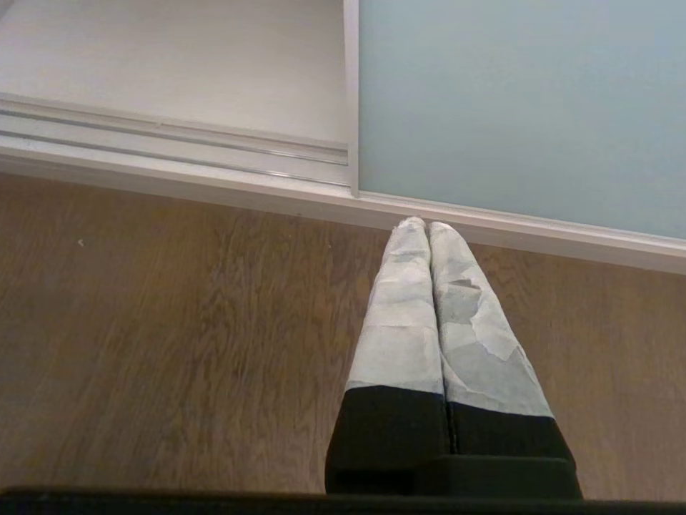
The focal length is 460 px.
Q1. Is the spot at column 623, row 239 less than 380 mm from the camera? True or false?
A1. False.

Q2. Is the spot at column 356, row 237 less than 590 mm from the camera? True or false?
A2. False.

Q3. Is the spot at column 294, row 267 less than 2000 mm from the camera? True or false?
A3. True.

Q4. Is the spot at column 673, row 38 less than 600 mm from the camera? True or false?
A4. True.

